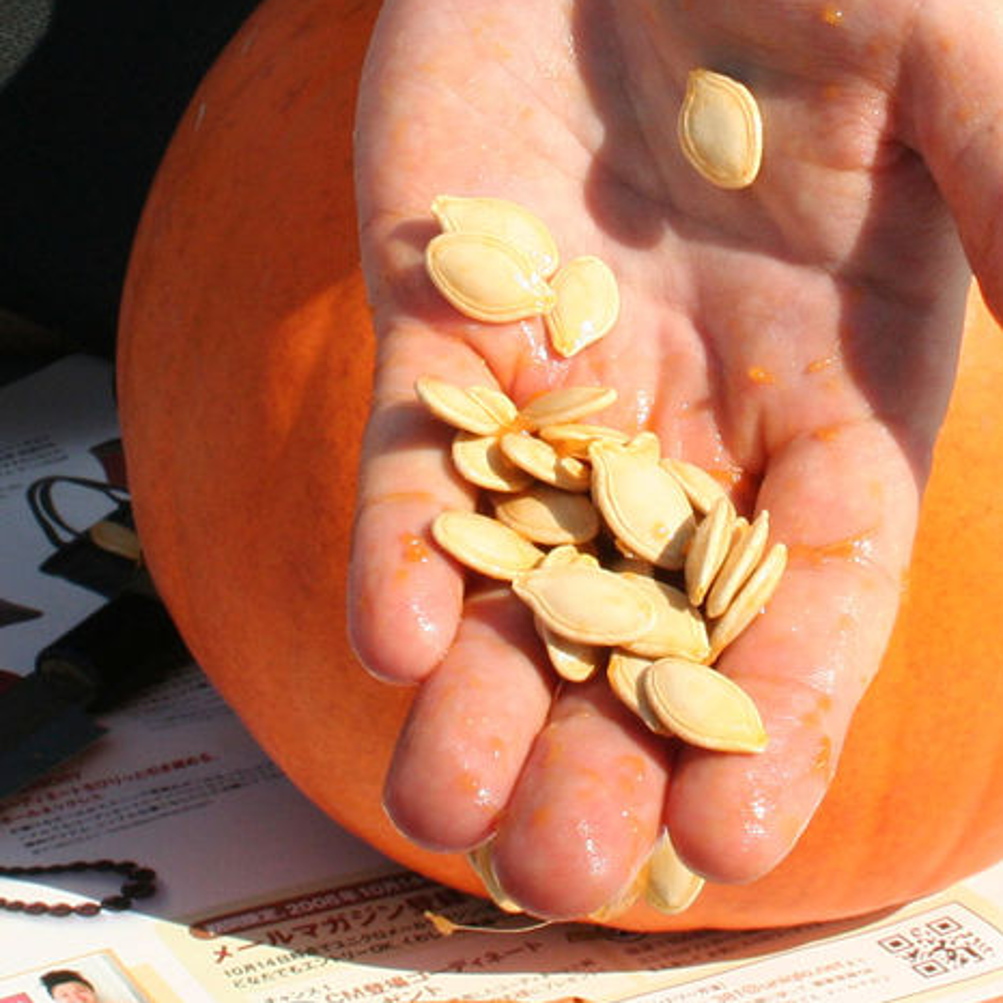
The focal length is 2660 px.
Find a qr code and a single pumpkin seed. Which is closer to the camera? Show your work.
Qr code: at (939, 948), depth ≈ 50.2 cm
Single pumpkin seed: at (586, 603), depth ≈ 39.6 cm
Compare the depths: 39.6 < 50.2
Closer to the camera: single pumpkin seed
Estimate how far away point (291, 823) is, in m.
0.529
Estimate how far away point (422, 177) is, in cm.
45.1
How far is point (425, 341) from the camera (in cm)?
43.3
